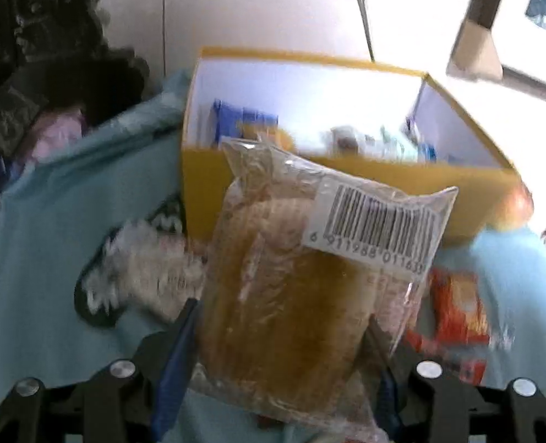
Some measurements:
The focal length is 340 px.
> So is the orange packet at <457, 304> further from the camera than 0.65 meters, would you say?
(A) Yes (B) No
B
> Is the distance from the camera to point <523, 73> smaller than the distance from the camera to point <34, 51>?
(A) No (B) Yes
A
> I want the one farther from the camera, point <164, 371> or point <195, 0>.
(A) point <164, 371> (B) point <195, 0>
B
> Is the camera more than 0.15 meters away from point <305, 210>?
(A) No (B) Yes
A
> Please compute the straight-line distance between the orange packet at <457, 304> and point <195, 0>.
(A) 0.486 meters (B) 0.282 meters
A
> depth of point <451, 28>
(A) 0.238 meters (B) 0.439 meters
B
